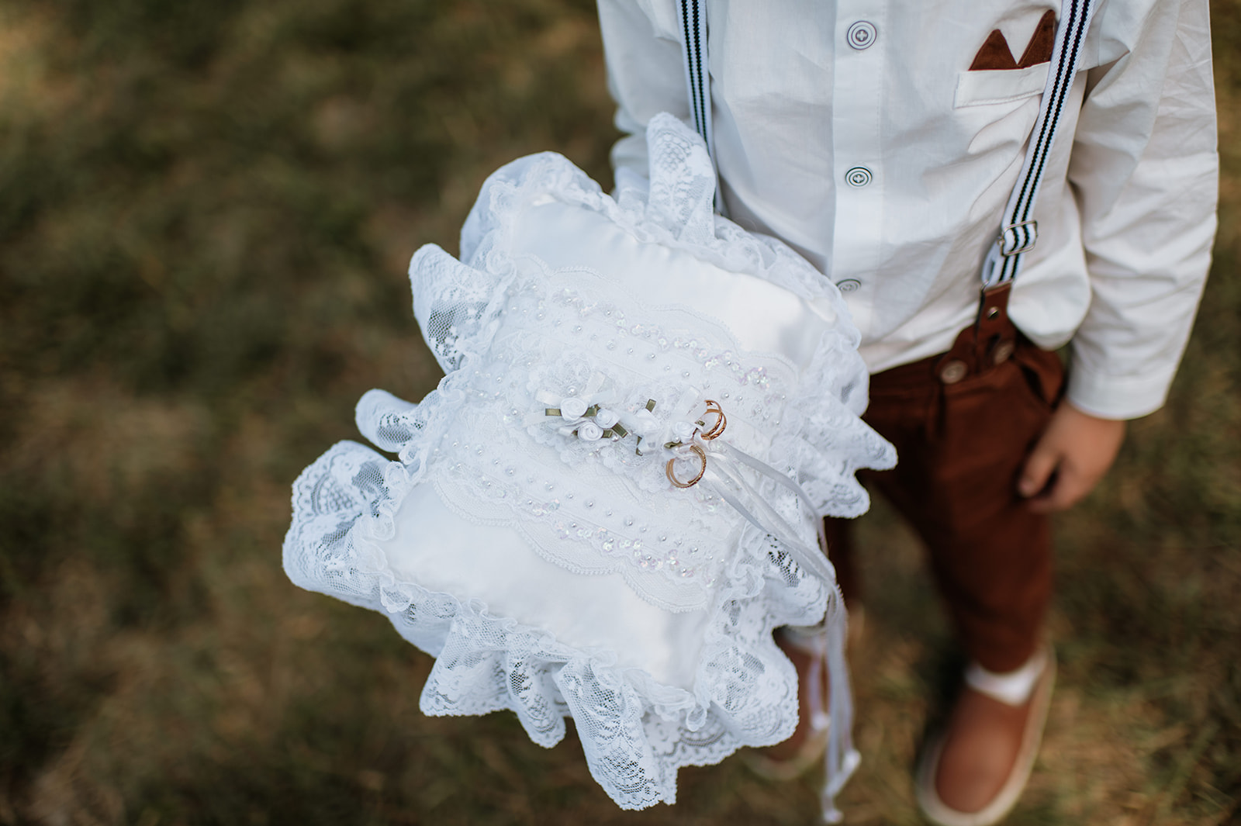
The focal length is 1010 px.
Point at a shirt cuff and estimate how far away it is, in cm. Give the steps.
Pixel: (1116, 392)
Opposite edges: (1067, 391), (1166, 395)
Size in the image = sqrt((1166 - 1067)^2 + (395 - 391)^2) = 99 px
True size: about 6.6 cm
Distance = focal length * true size / size in the image = 1010 * 6.6 / 99 = 67.3 cm
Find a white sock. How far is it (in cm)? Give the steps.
Pixel: (1008, 681)
Opposite edges: (966, 683), (1042, 674)
Size in the image = sqrt((1042 - 966)^2 + (683 - 674)^2) = 77 px
True size: about 7.0 cm
Distance = focal length * true size / size in the image = 1010 * 7.0 / 77 = 91.8 cm
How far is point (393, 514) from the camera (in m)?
0.510
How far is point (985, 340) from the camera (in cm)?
63.2
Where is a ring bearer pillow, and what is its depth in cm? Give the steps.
Pixel: (607, 473)
Opposite edges: (602, 786), (651, 120)
Size in the image = sqrt((651 - 602)^2 + (786 - 120)^2) = 668 px
True size: about 33.9 cm
Distance = focal length * true size / size in the image = 1010 * 33.9 / 668 = 51.3 cm
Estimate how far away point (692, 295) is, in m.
0.514
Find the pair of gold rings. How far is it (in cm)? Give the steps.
Pixel: (696, 449)
Opposite edges: (676, 486), (720, 407)
Size in the image = sqrt((720 - 676)^2 + (486 - 407)^2) = 90 px
True size: about 4.4 cm
Distance = focal length * true size / size in the image = 1010 * 4.4 / 90 = 49.4 cm
